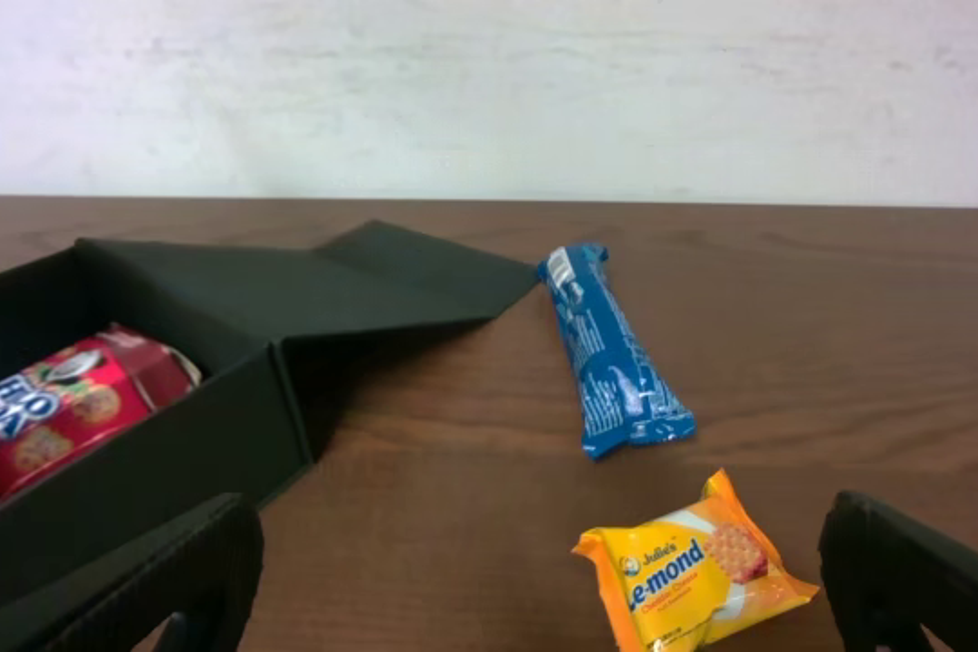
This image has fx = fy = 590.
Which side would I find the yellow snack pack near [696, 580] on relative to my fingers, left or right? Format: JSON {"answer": "right"}
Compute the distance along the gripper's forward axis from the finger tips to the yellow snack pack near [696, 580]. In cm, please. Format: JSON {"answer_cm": 10}
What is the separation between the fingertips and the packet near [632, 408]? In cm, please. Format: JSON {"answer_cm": 21}
